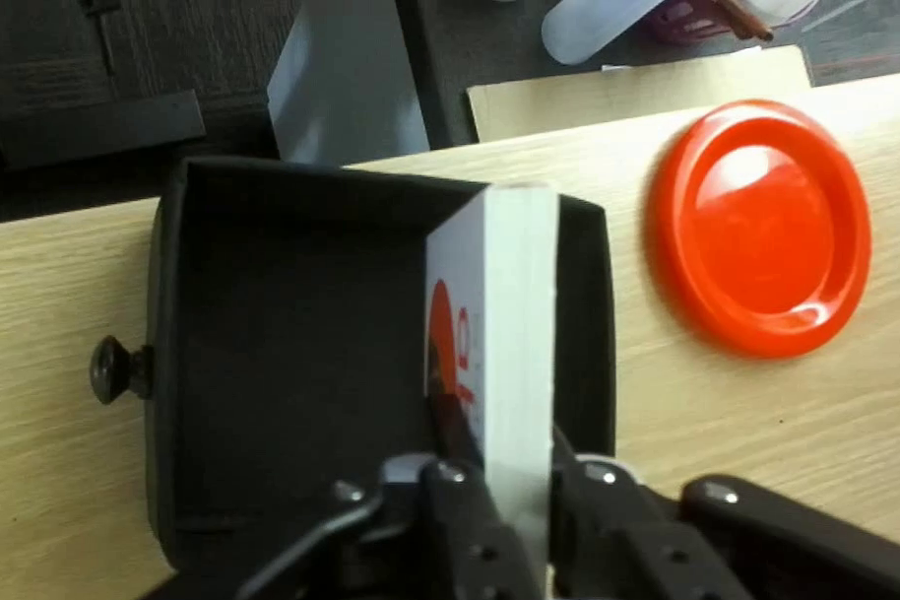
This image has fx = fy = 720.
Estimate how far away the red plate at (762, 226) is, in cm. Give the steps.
Actual size ≈ 13.3 cm
Opposite edges: (757, 100), (757, 358)
Apparent size = 358 − 100 = 258 px
Distance from the camera = focal length × actual size / apparent size = 720 × 13.3 / 258 = 37.1 cm
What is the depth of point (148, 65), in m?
1.036
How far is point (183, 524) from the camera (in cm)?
27.4
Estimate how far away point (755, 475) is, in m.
0.370
